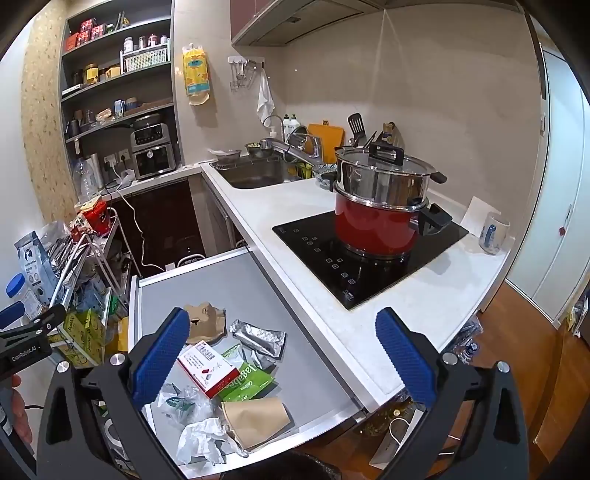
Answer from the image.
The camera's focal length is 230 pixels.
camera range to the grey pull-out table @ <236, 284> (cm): 57
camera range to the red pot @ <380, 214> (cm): 38
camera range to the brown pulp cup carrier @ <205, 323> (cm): 42
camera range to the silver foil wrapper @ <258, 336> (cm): 42
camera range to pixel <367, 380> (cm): 24
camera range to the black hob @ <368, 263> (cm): 42
